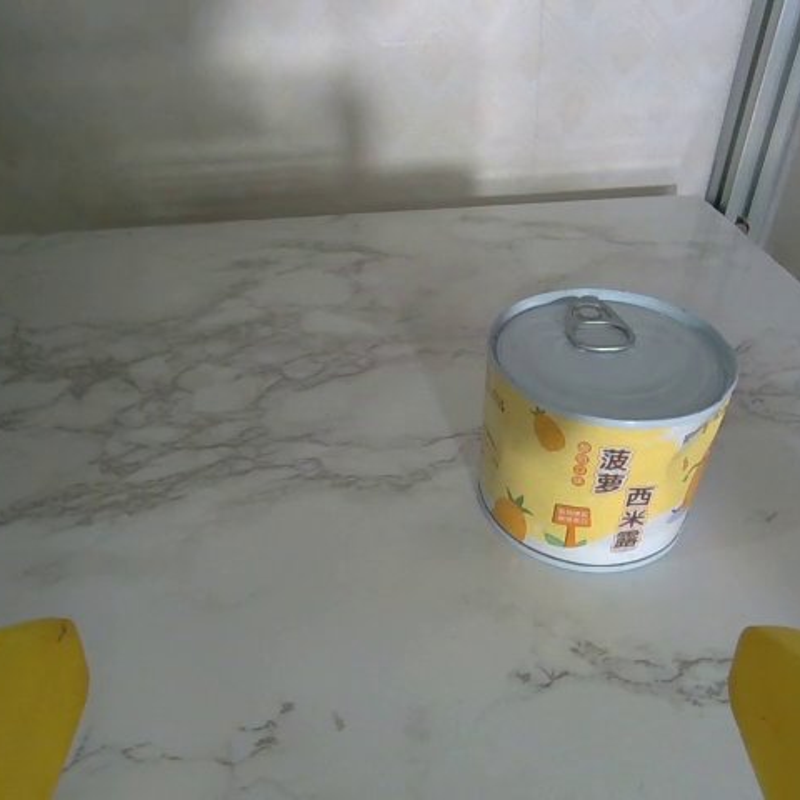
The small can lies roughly 0.105 meters from the fingertips.
